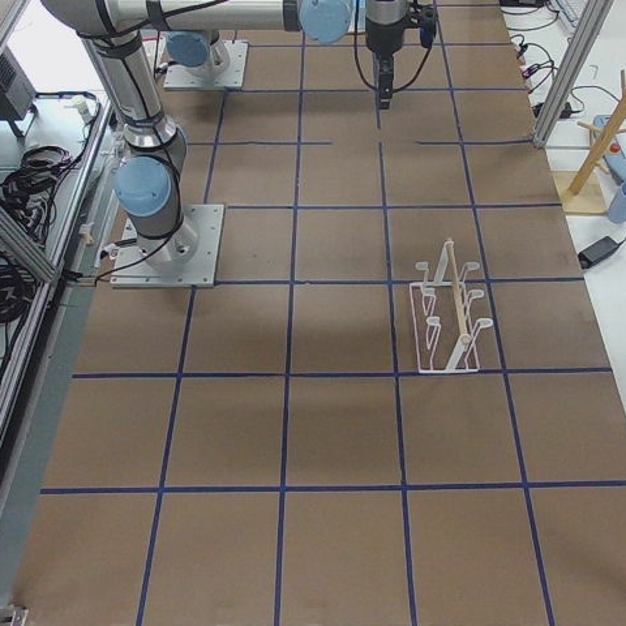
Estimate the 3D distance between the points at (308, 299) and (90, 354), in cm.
51.1
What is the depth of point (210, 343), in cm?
110.2
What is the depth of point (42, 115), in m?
2.450
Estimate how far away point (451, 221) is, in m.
1.271
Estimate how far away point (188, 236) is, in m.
1.175
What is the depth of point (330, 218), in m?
1.280
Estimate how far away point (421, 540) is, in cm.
89.8
